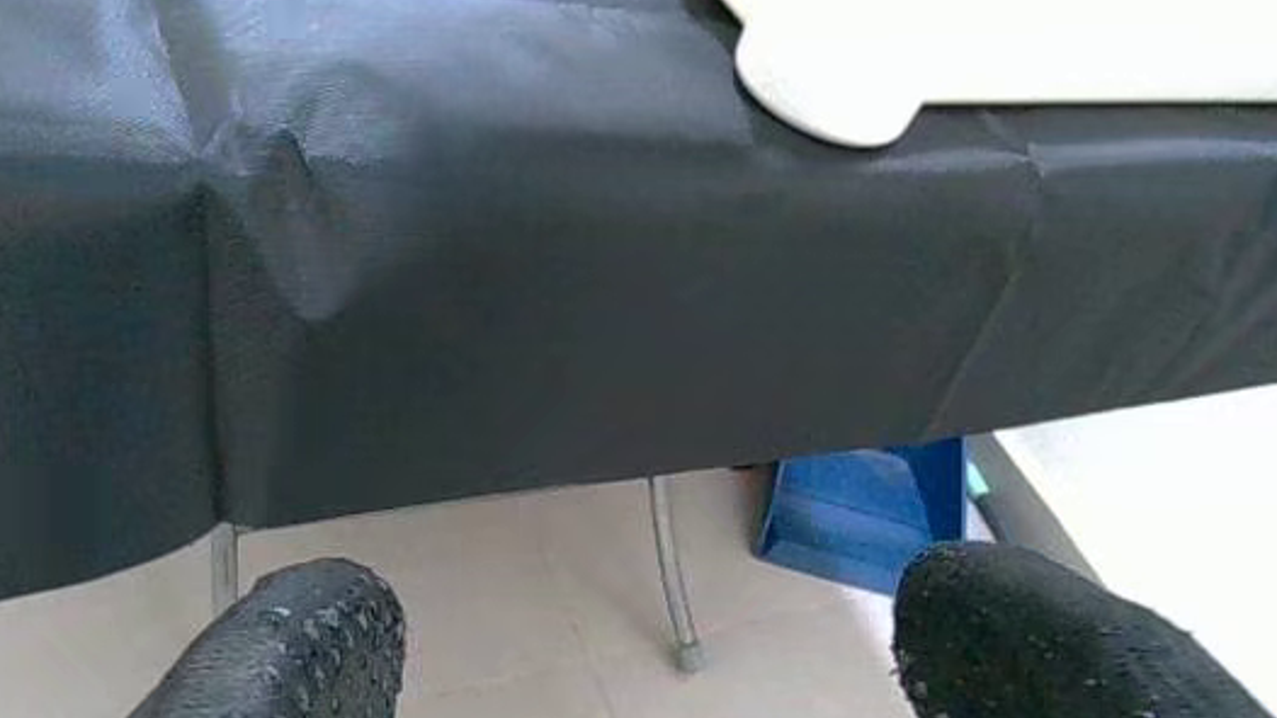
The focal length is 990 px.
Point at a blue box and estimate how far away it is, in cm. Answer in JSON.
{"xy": [850, 515], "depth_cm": 109.1}
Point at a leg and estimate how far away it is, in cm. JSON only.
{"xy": [688, 651], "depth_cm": 101.8}
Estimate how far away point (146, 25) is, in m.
0.240
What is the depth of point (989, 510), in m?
1.213
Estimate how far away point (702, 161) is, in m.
0.276
